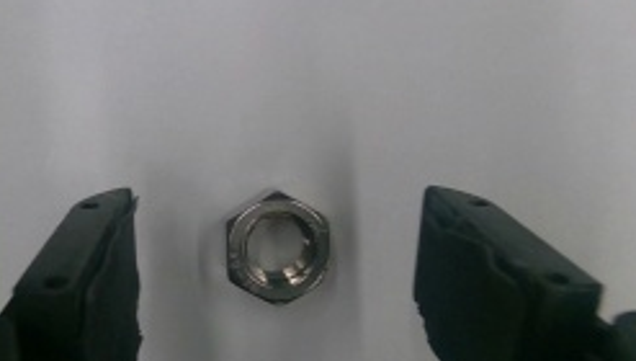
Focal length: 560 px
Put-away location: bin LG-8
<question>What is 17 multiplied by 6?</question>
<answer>It is 102.</answer>
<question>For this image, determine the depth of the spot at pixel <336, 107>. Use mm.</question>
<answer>Roughly 126 mm.</answer>
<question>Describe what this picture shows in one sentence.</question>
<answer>A metal hex nut sits on a plain pale surface between two dark gripper fingers.</answer>
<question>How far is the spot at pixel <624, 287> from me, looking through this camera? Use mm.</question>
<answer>Roughly 141 mm.</answer>
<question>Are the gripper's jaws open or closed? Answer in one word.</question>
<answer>Open</answer>
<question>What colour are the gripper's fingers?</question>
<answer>The gripper's fingers are black.</answer>
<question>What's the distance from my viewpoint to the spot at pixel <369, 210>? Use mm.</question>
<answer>Roughly 128 mm.</answer>
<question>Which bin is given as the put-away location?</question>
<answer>Bin LG-8</answer>
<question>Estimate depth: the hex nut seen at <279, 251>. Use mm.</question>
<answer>Roughly 124 mm.</answer>
